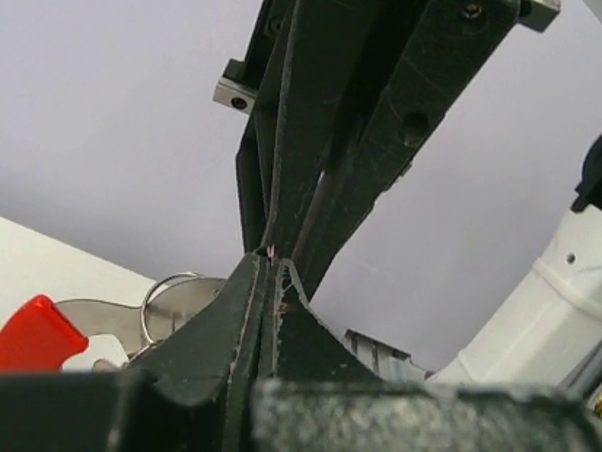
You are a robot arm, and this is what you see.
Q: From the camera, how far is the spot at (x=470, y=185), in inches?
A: The spot at (x=470, y=185) sits about 26.7 in away.
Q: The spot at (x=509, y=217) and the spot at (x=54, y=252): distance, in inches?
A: About 21.4 in.
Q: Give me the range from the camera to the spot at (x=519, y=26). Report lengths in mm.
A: 600 mm, roughly.
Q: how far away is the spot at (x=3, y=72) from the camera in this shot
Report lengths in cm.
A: 67.7 cm or so.
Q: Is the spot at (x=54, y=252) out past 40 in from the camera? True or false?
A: False.
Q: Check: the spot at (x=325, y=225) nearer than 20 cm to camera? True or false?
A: True.
